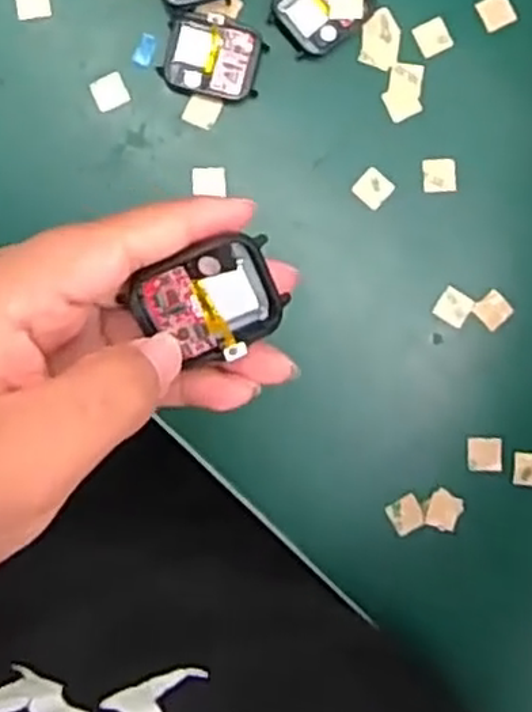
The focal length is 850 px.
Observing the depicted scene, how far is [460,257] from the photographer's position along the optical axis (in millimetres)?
418

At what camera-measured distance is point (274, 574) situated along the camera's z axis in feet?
1.45

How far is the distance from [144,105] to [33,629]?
0.760ft

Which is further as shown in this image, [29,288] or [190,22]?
[190,22]

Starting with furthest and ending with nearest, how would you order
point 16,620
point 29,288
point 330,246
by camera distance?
point 330,246 → point 16,620 → point 29,288

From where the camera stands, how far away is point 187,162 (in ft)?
1.32

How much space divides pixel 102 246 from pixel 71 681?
16.4 centimetres

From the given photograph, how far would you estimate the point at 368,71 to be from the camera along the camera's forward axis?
1.313ft

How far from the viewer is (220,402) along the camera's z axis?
279 millimetres

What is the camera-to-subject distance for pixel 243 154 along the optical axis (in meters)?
0.40

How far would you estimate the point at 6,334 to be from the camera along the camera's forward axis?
0.23m

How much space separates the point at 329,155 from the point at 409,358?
0.347ft

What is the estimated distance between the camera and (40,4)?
38.7 centimetres

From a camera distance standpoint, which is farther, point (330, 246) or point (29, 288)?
point (330, 246)

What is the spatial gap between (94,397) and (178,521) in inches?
10.97

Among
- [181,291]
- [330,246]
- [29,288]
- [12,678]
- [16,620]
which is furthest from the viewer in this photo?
[330,246]

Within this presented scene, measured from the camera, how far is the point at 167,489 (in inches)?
19.52

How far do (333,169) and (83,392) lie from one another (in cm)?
22.1

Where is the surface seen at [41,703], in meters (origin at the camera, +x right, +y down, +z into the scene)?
(-0.075, 0.113, 0.304)

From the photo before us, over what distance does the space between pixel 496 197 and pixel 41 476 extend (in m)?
0.28

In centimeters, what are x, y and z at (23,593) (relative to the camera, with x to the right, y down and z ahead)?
(-10.5, 10.0, 38.3)

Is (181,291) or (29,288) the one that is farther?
(181,291)

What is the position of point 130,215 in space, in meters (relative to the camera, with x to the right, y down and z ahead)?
(-0.039, -0.041, 0.244)
